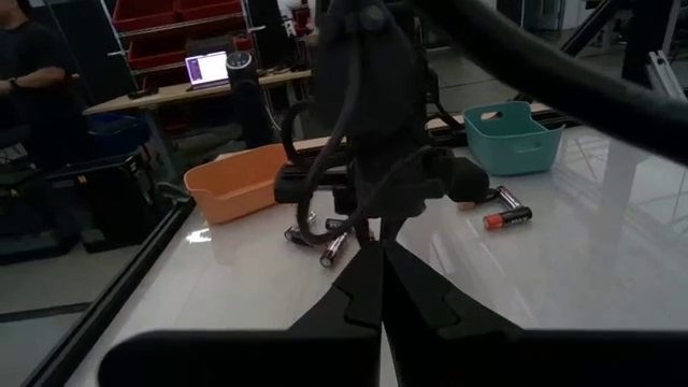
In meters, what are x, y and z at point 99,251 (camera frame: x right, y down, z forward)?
(-1.591, 0.350, 2.223)

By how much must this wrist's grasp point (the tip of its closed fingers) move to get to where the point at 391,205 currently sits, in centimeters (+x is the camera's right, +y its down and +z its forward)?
(2.3, -1.3, 14.0)

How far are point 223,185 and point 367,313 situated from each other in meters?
0.516

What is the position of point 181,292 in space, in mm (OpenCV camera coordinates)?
(-172, 100, 361)

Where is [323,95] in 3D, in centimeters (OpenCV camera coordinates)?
(-1.4, -6.0, 20.6)

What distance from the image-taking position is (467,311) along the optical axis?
2.48 inches

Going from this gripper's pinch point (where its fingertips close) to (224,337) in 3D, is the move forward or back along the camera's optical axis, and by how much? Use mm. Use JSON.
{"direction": "back", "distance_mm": 75}

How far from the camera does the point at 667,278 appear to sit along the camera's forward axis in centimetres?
27.5

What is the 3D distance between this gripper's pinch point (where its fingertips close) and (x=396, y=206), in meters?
0.144

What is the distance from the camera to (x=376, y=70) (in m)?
0.195

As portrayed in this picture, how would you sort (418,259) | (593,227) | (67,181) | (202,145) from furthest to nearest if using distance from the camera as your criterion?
(202,145) > (67,181) > (593,227) > (418,259)

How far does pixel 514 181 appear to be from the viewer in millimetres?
451

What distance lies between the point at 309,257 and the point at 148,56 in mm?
3732

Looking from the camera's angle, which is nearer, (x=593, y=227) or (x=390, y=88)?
(x=390, y=88)

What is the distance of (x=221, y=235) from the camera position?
1.484 feet

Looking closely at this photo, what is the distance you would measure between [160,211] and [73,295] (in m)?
0.673

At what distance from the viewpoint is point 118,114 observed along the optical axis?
3.085 m

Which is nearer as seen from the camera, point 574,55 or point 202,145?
point 574,55

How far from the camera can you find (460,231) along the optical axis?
0.376 meters

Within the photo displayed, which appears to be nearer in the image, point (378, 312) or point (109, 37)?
point (378, 312)

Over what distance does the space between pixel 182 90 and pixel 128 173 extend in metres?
0.933

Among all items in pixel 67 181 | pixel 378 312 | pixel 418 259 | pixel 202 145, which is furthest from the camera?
pixel 202 145

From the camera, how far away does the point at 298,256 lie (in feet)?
1.266

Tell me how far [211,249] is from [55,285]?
2.168 m

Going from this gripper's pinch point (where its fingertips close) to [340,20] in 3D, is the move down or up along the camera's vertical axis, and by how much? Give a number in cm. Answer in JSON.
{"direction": "up", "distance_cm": 11.4}

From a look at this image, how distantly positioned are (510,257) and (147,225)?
2.360 meters

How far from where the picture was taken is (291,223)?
0.451 metres
